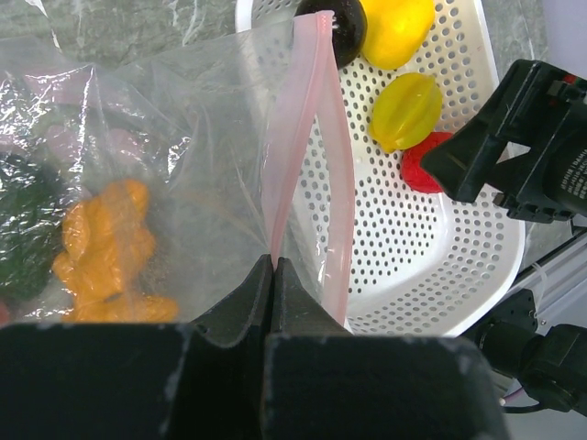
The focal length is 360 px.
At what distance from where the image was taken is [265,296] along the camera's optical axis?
0.332 ft

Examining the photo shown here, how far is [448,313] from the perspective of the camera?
1.207 feet

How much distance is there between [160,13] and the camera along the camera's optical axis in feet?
0.961

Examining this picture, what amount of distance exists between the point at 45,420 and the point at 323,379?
2.3 centimetres

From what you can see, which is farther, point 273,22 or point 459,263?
point 459,263

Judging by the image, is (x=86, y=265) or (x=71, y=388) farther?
(x=86, y=265)

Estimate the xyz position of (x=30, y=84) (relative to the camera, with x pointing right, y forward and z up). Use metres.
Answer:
(-0.189, 0.256, 0.099)

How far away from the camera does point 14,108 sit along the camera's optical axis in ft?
0.825

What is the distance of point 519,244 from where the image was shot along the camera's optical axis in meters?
0.384

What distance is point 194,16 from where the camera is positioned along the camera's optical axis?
0.304 metres

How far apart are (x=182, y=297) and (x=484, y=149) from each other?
0.268 m

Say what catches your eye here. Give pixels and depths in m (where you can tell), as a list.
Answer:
- pale pink zipper [299,137]
- white basket [440,266]: 0.427 m
- zip-top bag [183,128]: 0.302 m

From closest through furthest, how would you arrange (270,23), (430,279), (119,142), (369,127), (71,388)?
(71,388)
(119,142)
(270,23)
(369,127)
(430,279)

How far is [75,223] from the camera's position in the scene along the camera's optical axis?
0.248m

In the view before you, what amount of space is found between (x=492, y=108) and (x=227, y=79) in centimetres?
20.8

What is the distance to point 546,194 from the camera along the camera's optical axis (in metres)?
0.254

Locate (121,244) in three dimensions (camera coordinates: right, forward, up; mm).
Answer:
(-121, 254, -16)

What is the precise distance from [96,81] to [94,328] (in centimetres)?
29.9
